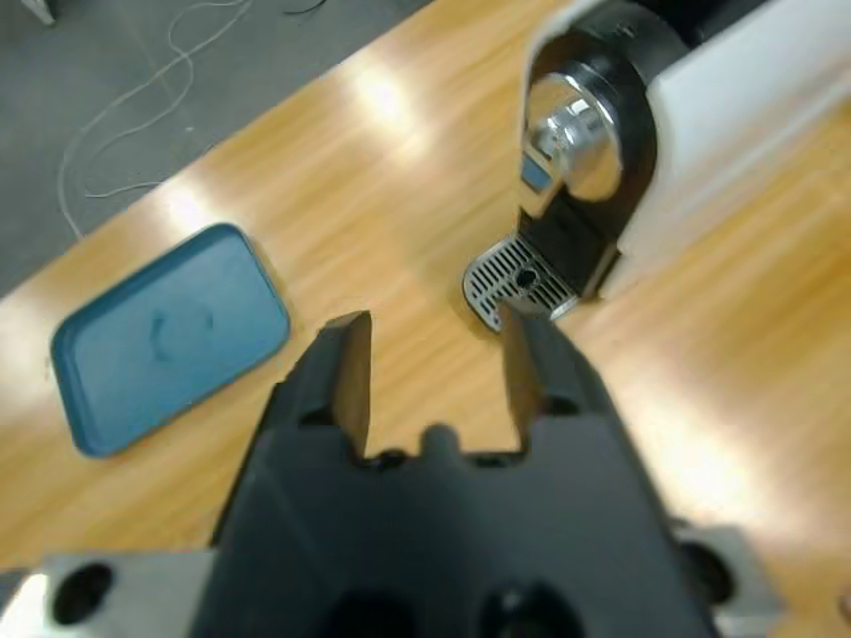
Prompt: Determine whether the blue tray is narrower than 0.13 m. Format: JSON
Response: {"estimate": false}

Prompt: distance camera the blue tray
Use m. Format: JSON
Response: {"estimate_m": 0.399}

Prompt: Would you say the round metal drip grate or the coffee machine is farther from the camera? Format: JSON
Response: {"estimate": "round metal drip grate"}

